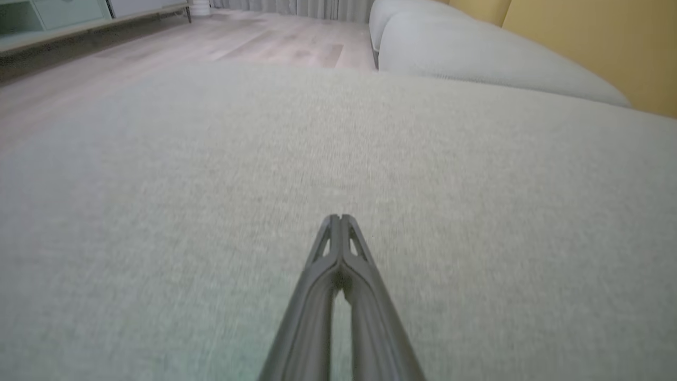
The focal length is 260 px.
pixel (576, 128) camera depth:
0.26 meters
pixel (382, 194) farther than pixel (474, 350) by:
0.06 meters
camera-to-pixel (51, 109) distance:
0.99 meters
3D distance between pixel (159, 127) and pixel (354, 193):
0.18 meters
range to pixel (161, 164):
0.18 meters
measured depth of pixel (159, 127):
0.22 meters
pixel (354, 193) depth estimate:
0.17 meters
